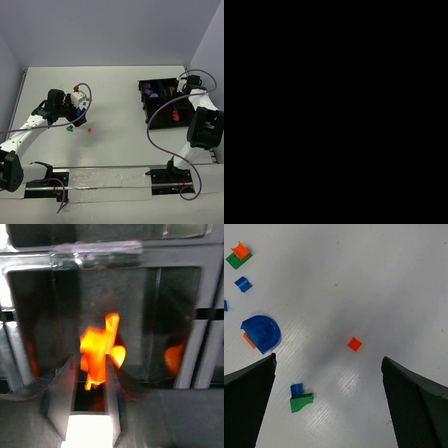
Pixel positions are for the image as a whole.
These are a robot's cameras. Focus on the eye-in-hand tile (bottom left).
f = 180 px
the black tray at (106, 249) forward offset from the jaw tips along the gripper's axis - 0.9 centimetres.
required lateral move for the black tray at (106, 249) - Right.
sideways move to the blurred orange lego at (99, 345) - Right 0.8 centimetres.
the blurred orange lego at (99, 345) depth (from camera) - 15.0 centimetres.
